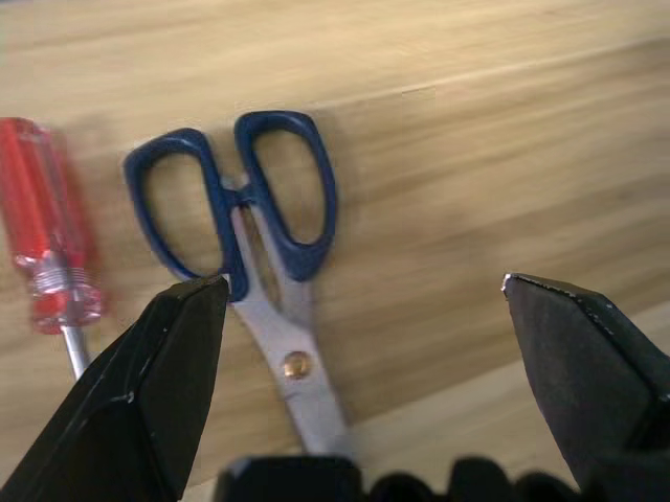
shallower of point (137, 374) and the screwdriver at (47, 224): point (137, 374)
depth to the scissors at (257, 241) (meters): 0.169
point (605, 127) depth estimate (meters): 0.209
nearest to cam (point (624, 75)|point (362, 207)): point (362, 207)
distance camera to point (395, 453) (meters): 0.149
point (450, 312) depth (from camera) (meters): 0.167
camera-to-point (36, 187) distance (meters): 0.154
